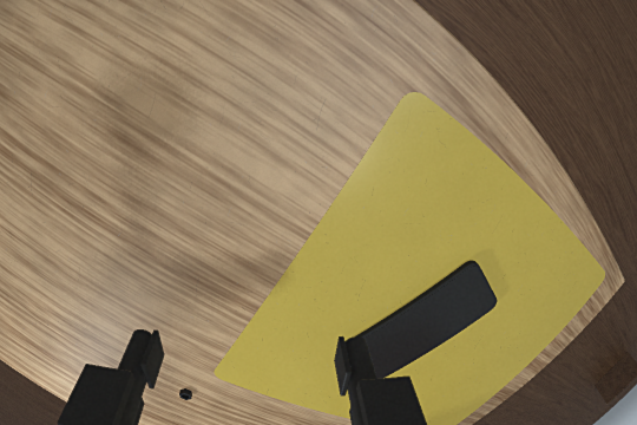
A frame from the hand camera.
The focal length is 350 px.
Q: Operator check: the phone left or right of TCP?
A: right
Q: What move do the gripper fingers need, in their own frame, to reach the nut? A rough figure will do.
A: 9 centimetres to the left, 21 centimetres down, 12 centimetres forward
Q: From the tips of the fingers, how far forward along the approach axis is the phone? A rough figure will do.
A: 10 centimetres
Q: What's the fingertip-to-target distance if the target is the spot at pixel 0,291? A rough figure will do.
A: 33 centimetres
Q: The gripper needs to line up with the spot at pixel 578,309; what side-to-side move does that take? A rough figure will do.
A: 38 centimetres to the right
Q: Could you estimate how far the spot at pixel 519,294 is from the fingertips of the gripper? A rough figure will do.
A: 29 centimetres
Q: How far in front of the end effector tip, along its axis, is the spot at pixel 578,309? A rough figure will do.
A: 11 centimetres
